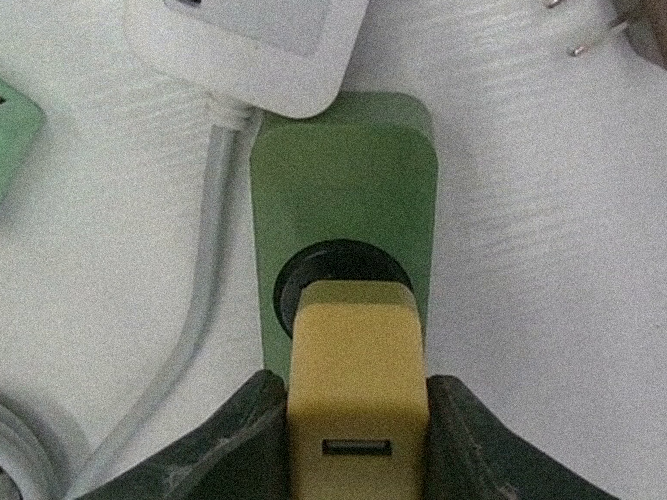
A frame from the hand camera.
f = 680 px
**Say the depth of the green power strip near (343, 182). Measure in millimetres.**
The camera is 163mm from the green power strip near (343, 182).

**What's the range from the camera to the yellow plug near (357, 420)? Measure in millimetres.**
Close to 118mm.

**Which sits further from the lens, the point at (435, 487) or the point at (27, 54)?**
The point at (27, 54), by depth.

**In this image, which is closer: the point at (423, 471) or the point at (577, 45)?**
The point at (423, 471) is closer.

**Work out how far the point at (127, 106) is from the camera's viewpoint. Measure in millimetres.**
It's 188mm away.

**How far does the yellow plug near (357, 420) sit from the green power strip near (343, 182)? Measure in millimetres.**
About 65mm.

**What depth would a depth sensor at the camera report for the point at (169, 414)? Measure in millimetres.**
About 233mm.

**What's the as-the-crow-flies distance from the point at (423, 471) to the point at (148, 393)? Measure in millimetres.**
Estimated: 130mm.

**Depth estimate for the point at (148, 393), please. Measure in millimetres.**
Roughly 227mm.

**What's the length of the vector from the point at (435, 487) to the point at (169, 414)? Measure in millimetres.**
Approximately 142mm.

